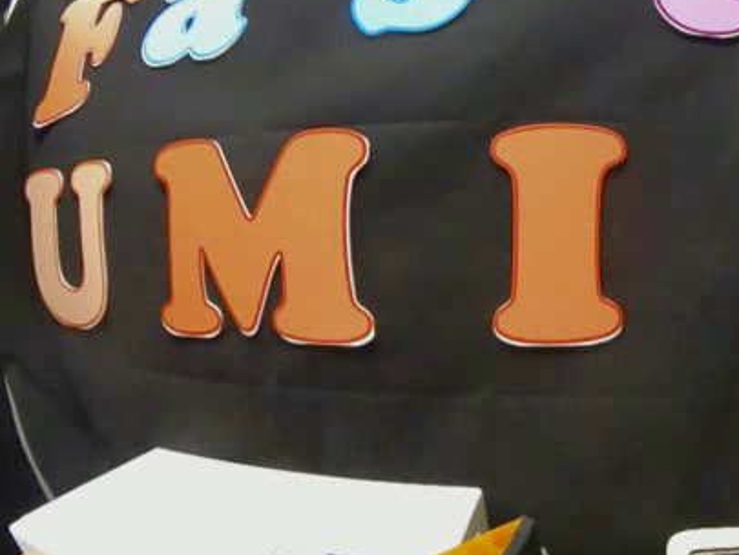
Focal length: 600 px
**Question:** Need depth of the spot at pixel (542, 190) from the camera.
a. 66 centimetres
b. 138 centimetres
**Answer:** a

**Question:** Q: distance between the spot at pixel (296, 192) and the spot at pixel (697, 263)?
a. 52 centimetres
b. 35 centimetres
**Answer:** a

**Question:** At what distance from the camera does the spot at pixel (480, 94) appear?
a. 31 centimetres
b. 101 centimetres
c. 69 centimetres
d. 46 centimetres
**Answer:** c

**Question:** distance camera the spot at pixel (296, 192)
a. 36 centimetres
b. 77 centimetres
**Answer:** b

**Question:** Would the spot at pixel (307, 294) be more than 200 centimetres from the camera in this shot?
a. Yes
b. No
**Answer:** b

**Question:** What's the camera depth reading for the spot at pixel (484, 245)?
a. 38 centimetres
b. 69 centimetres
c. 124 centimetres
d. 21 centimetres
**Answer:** b

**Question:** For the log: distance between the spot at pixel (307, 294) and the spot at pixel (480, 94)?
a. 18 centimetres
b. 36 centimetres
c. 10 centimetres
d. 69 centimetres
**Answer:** b

